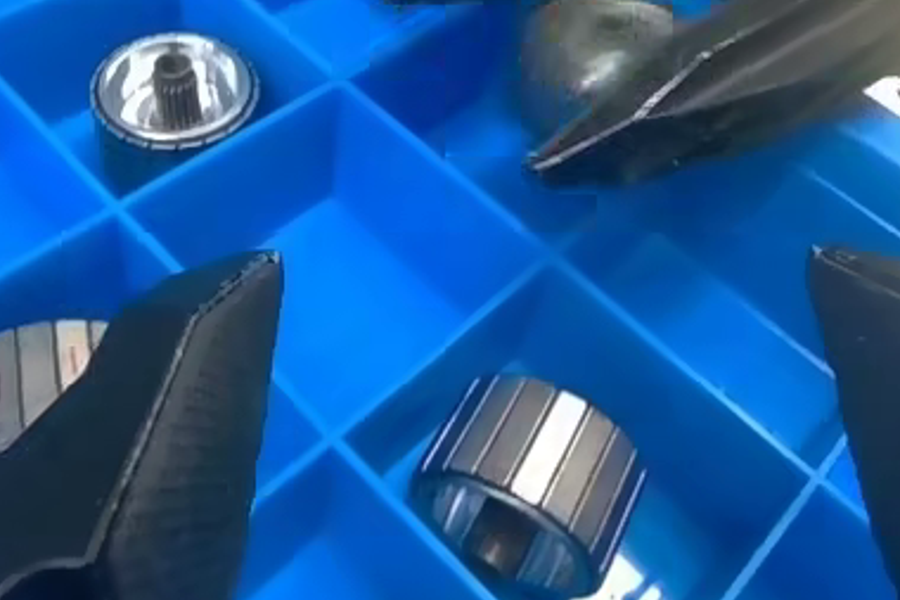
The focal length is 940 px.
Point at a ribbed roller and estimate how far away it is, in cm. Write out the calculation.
Location: (526, 480)
Opposite edges: (437, 439), (624, 532)
Size in pixels = sqrt((624 - 437)^2 + (532 - 439)^2) = 209 px
Physical size ≈ 3.4 cm
Distance from the camera = focal length * physical size / size in pixels = 940 * 3.4 / 209 = 15.3 cm
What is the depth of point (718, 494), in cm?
16.4
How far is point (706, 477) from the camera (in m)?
0.165
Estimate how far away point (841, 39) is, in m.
0.148
